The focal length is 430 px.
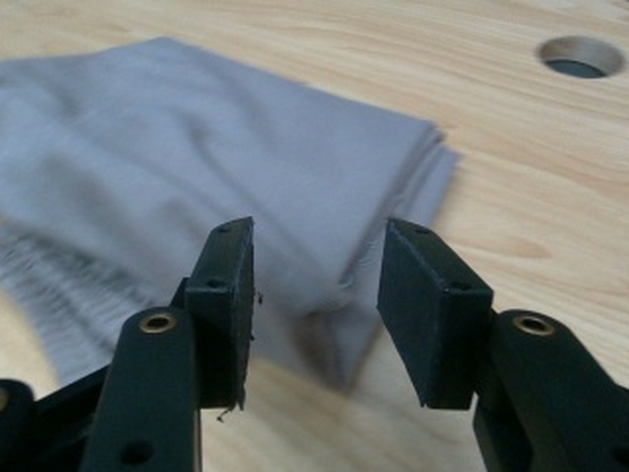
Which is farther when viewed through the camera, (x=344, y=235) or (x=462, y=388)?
(x=344, y=235)

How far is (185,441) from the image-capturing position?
4.8cm

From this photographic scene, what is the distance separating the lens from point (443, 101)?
0.267 meters

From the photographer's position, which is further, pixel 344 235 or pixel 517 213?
pixel 517 213

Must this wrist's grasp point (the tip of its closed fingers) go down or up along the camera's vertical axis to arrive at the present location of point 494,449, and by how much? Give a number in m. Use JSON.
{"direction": "down", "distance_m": 0.027}

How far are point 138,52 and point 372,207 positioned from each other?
185 millimetres

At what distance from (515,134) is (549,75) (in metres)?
0.064

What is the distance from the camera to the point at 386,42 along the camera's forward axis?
1.019ft

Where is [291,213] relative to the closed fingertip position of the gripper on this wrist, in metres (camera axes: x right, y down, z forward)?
(-0.009, -0.016, 0.070)

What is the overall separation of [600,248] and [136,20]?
37.0 cm

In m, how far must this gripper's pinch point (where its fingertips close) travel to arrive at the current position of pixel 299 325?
0.060

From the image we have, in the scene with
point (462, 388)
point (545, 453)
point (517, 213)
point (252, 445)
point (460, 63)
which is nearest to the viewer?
point (545, 453)

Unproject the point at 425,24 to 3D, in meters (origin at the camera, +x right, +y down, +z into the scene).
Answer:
(0.081, -0.156, 0.323)

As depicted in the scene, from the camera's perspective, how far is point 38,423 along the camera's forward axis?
0.187ft

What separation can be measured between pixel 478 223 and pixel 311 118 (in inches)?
3.85

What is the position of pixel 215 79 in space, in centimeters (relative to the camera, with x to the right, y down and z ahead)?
(-6.1, -9.6, 25.8)

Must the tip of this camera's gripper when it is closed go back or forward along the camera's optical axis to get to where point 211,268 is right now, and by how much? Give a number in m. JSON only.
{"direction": "back", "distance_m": 0.032}

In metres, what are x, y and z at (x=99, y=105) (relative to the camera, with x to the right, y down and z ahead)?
(-0.113, -0.069, 0.214)

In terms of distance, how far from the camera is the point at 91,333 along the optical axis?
16.9cm

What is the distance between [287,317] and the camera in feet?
0.540

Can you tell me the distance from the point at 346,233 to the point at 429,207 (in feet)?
0.155

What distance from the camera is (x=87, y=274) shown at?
0.589 ft

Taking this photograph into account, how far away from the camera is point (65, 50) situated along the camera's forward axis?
0.328 metres

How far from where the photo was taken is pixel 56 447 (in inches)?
2.25

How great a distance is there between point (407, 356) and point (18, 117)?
18.5cm

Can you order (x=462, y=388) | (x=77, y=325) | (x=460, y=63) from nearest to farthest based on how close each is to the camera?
(x=462, y=388) → (x=77, y=325) → (x=460, y=63)
